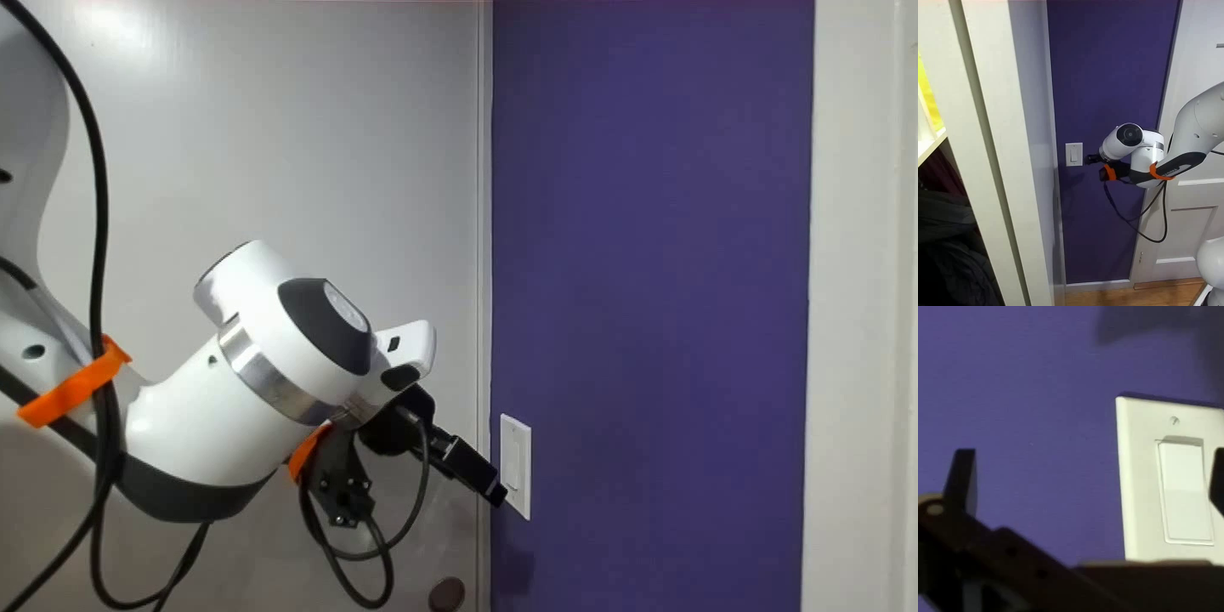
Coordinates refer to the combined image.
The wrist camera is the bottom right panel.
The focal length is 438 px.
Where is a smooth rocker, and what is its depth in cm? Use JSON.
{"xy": [1185, 490], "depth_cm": 27.5}
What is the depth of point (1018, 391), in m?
0.283
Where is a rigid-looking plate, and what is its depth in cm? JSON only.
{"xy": [1140, 496], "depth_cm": 26.7}
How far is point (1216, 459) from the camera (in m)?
0.157
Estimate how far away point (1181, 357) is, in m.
0.314
